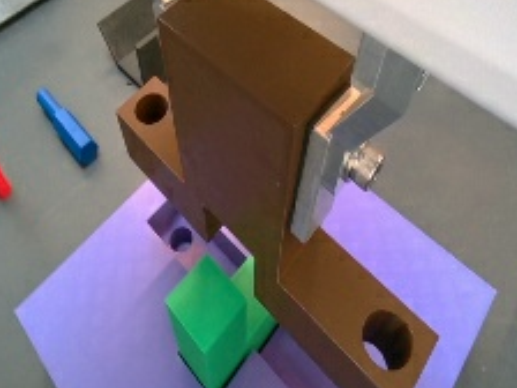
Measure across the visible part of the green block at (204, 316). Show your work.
Physical span ≈ 5.7 cm
Edge pixels: (180, 283), (238, 361)
Apparent span = √((238 − 180)² + (361 − 283)²) = 97 px
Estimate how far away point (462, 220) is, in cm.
32.3
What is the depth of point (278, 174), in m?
0.124
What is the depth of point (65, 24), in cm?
48.7
